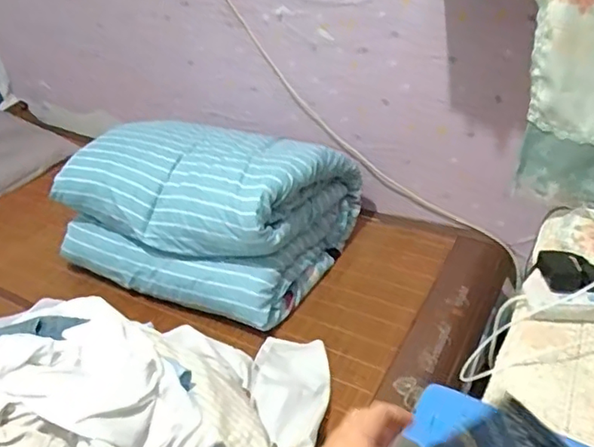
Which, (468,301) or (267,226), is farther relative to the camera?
(468,301)

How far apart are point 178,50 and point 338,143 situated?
2.076 ft

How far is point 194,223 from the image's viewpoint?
130.1 centimetres

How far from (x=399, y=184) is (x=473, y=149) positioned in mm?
238

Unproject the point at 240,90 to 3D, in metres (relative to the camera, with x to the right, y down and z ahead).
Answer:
(-0.176, -0.412, 1.751)

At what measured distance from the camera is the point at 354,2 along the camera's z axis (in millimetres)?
1393

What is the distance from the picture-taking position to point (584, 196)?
1039mm

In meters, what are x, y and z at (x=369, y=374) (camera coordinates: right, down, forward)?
(0.157, 0.324, 1.220)

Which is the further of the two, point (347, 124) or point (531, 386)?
point (347, 124)

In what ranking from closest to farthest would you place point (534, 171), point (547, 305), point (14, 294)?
point (547, 305), point (534, 171), point (14, 294)

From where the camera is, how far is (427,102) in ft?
4.752

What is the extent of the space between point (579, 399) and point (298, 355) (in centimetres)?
62.8

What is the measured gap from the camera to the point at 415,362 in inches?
49.02

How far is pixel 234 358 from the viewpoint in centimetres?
116.7

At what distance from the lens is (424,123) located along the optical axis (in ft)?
4.868

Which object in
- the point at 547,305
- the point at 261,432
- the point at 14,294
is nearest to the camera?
the point at 547,305

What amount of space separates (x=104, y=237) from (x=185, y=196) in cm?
31.8

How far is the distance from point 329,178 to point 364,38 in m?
0.355

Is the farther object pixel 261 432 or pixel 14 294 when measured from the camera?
pixel 14 294

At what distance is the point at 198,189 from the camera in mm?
1282

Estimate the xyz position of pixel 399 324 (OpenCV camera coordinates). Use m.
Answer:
(0.241, 0.238, 1.337)

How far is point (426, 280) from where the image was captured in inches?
56.33

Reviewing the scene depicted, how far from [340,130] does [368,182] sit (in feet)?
0.573
